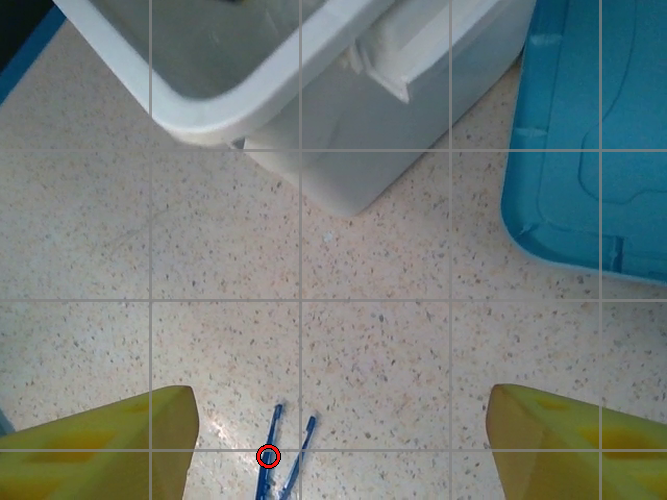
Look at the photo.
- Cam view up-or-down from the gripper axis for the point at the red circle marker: down
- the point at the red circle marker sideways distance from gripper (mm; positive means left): 46
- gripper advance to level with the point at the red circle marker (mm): 114
